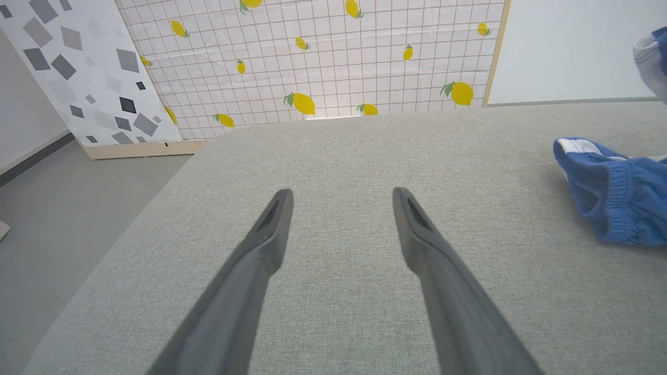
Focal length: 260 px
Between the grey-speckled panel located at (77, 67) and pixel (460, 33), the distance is 1.39 m.
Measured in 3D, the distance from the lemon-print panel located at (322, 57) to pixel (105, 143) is 1.10 m.
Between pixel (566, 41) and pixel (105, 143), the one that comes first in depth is pixel (566, 41).
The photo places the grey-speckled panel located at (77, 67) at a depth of 0.93 m.
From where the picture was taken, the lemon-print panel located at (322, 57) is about 0.87 m away.
